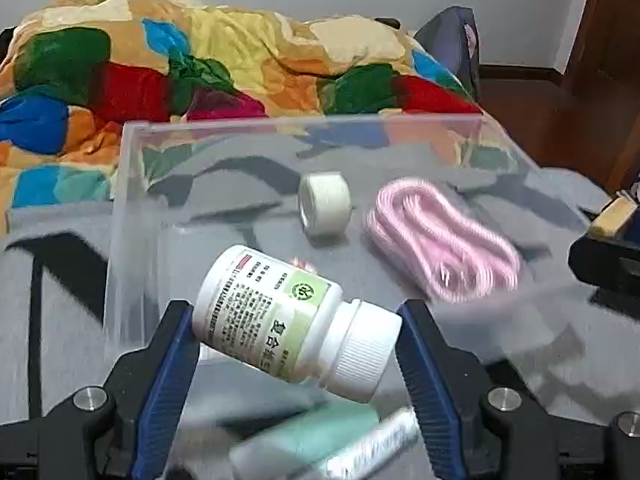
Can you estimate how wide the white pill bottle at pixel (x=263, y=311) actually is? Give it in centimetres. 3 centimetres
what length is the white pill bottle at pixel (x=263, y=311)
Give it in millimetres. 49 millimetres
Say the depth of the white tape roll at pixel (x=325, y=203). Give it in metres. 0.28 metres
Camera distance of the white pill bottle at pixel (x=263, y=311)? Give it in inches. 4 inches
